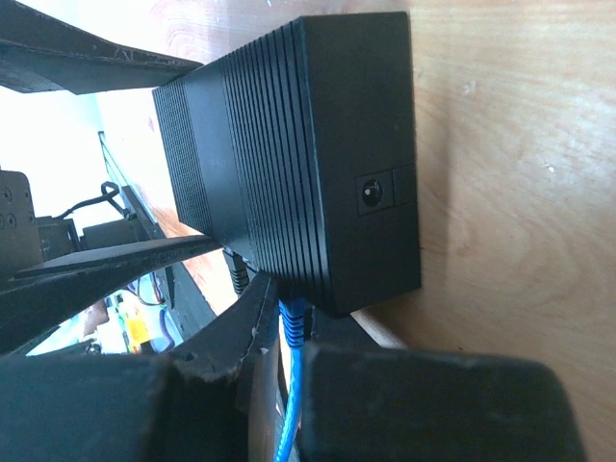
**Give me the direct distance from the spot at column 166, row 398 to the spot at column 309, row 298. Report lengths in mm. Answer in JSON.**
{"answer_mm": 75}

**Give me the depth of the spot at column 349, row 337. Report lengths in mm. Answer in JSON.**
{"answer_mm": 85}

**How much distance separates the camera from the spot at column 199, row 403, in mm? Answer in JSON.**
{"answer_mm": 44}

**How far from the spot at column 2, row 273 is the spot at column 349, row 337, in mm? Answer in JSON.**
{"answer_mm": 133}

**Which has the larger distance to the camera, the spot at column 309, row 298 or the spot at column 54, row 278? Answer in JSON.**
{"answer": "spot at column 54, row 278"}

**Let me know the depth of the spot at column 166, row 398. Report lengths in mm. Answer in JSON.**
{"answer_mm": 35}

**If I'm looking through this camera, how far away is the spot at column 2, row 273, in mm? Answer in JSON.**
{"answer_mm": 146}

